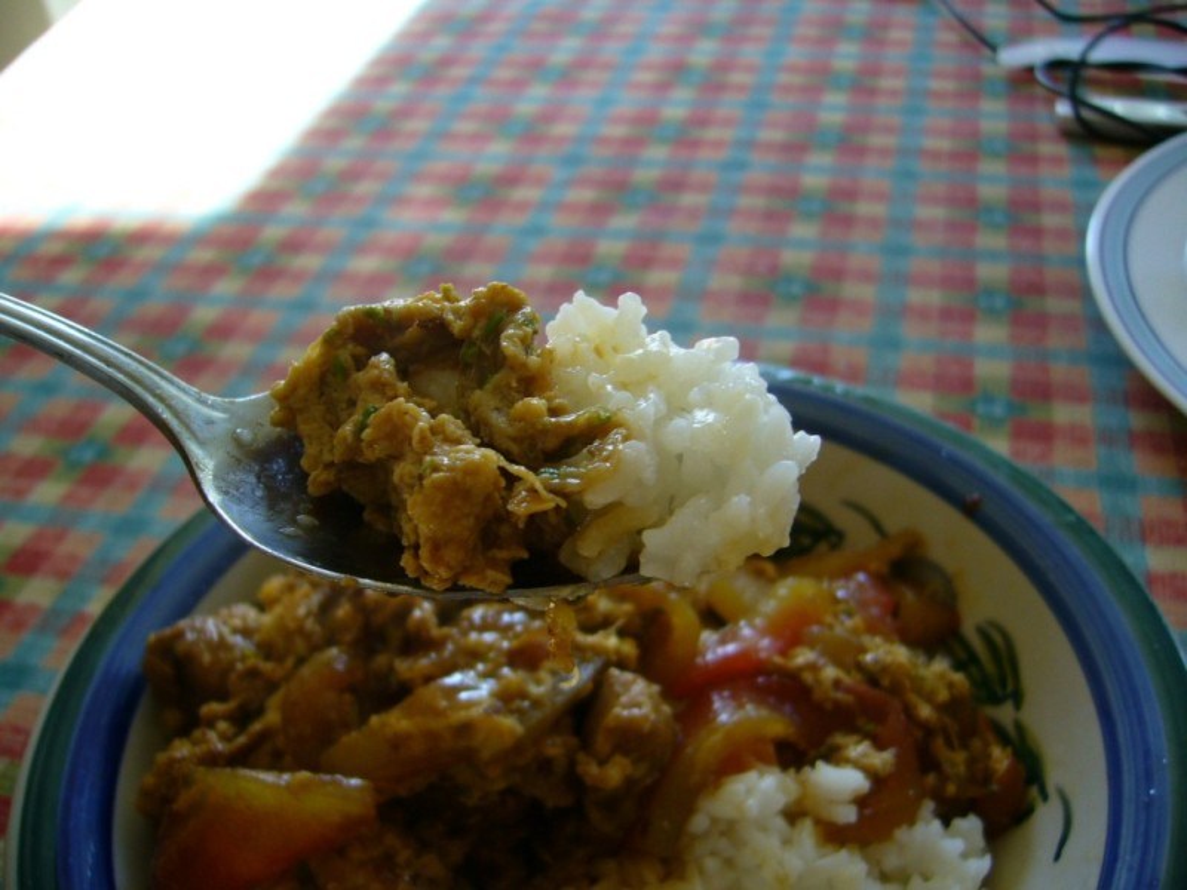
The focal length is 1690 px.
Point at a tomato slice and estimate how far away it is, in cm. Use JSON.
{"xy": [755, 640], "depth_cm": 25.0}
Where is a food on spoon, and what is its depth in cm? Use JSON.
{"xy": [545, 439], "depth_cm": 19.9}
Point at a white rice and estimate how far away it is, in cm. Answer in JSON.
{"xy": [677, 447], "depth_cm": 20.1}
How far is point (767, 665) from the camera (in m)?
0.246
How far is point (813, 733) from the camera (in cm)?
24.5
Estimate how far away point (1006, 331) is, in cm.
32.5
